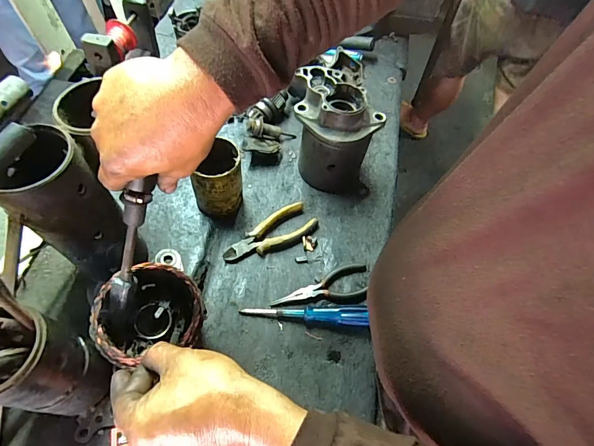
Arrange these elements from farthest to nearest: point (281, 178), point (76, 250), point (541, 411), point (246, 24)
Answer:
point (281, 178)
point (76, 250)
point (246, 24)
point (541, 411)

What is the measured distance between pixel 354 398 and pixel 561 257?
13.59 inches

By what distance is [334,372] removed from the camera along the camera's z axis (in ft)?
1.591

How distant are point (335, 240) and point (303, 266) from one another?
70 mm

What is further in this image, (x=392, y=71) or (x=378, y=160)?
(x=392, y=71)

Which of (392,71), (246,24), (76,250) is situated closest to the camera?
(246,24)

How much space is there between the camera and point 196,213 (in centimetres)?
58.0

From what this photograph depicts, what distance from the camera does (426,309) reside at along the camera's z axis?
27.3 cm

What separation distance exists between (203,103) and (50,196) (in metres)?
0.195

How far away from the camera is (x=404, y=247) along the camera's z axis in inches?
12.47

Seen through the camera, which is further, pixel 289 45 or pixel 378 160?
pixel 378 160

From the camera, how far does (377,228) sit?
23.34 inches

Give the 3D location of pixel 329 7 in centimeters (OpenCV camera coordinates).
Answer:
(2.5, -16.3, 26.6)

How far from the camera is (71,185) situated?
0.355 metres

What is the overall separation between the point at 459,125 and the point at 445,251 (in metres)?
1.918

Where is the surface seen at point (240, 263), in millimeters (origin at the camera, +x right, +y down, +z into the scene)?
(-88, 63, 548)

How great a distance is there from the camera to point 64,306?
1.651 feet

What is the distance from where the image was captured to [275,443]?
0.255 meters

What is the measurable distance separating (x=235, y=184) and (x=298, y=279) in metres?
0.175

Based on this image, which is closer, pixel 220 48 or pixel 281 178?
pixel 220 48

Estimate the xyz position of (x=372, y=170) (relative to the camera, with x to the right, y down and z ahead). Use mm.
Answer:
(140, -97, 656)

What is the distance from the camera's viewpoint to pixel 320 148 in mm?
543

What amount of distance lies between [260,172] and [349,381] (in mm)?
368
